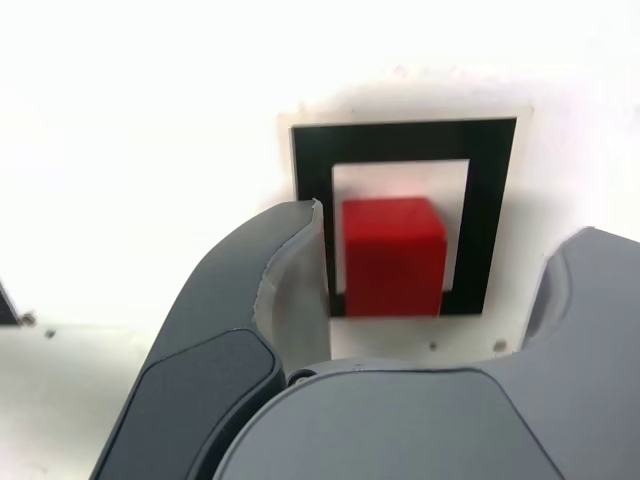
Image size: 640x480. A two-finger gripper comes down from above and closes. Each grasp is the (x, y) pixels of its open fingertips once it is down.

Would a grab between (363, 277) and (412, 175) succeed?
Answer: No

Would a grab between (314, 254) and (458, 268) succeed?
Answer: Yes

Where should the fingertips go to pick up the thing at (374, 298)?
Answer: [[320, 250], [453, 243]]

